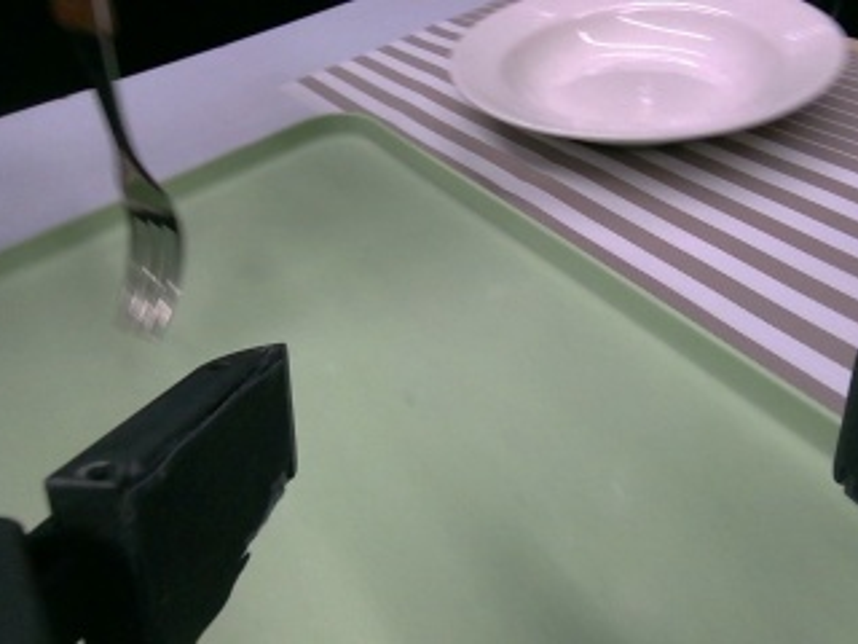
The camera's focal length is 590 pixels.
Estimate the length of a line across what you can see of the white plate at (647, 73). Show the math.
Physical size ≈ 19.6 cm
Edges: (451, 72), (840, 72)
Size in pixels = 840 - 451 = 389 px
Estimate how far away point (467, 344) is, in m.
0.227
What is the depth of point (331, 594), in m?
0.167
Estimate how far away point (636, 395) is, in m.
0.202
